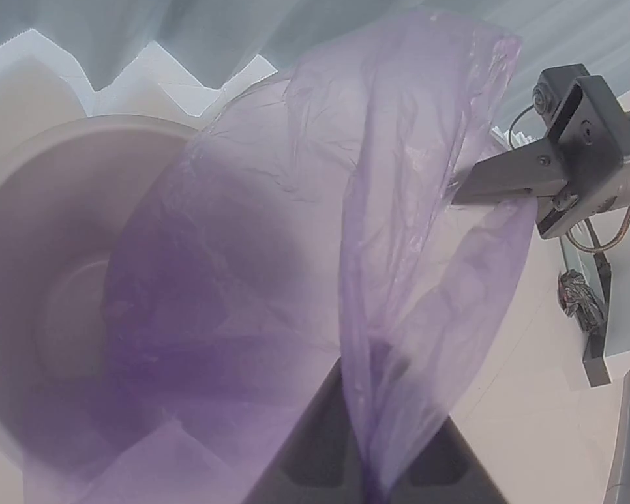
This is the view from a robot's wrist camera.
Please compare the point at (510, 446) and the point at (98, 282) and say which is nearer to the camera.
point at (98, 282)
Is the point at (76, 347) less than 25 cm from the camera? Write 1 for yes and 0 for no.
0
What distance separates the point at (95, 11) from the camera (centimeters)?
28.9
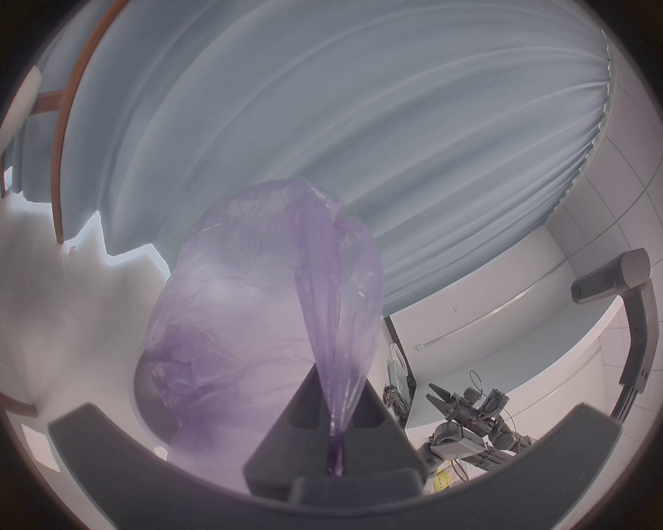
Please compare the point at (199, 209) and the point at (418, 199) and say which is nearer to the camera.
point at (199, 209)
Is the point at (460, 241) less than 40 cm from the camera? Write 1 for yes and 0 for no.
0
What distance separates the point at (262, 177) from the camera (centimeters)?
29.1
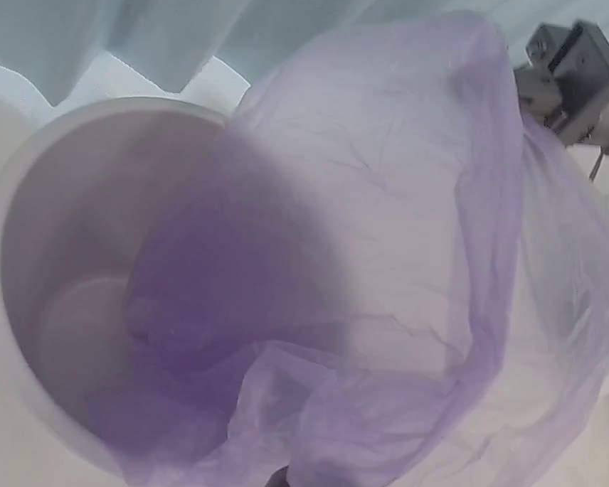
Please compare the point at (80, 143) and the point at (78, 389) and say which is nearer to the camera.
point at (80, 143)
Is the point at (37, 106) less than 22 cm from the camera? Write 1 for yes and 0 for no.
0
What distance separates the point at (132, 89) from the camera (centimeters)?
51.7
